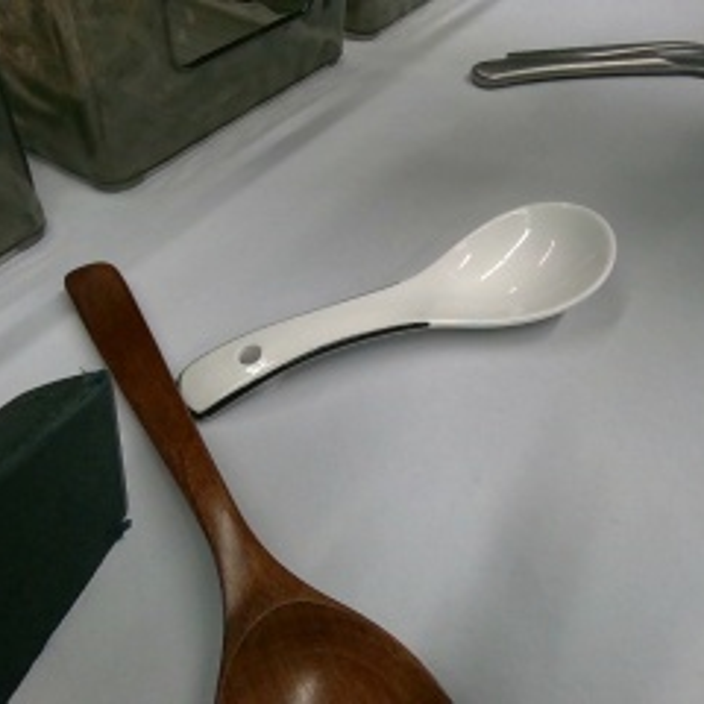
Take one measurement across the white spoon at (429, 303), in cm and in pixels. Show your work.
Real size ≈ 13.4 cm
Endpoints: (185, 401), (610, 231)
Apparent size = √((610 - 185)² + (401 - 231)²) = 458 px
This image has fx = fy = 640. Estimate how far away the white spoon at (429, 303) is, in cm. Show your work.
Distance = focal length × real size / apparent size = 640 × 13.4 / 458 = 18.7 cm
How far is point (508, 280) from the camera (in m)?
0.196
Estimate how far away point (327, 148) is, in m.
0.253
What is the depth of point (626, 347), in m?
0.195
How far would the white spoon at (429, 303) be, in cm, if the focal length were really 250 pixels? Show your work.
Distance = focal length × real size / apparent size = 250 × 13.4 / 458 = 7.3 cm
